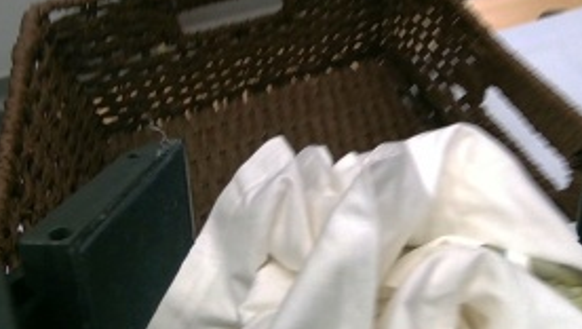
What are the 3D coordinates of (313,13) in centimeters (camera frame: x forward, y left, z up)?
(37.0, -1.8, 12.4)

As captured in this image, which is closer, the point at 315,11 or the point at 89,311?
the point at 89,311

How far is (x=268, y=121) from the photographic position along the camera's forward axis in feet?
1.24

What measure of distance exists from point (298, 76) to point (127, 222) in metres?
0.34

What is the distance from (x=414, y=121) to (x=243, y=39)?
0.15 m

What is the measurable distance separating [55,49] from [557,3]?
19.85 inches

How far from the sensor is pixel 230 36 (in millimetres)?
366

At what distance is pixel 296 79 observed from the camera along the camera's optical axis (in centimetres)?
40.6

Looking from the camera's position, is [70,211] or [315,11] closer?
[70,211]

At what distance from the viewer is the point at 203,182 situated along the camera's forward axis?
346mm

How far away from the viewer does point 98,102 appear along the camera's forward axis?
36.1 cm

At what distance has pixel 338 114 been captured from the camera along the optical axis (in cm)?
37.4

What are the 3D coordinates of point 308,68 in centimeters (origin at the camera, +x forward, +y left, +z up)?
(40.3, -1.6, 8.5)

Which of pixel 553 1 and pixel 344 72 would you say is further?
pixel 553 1

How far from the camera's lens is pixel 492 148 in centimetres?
24.3

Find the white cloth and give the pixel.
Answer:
(386, 268)

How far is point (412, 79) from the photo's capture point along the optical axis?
36.1 centimetres

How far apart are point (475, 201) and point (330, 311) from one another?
0.11 meters
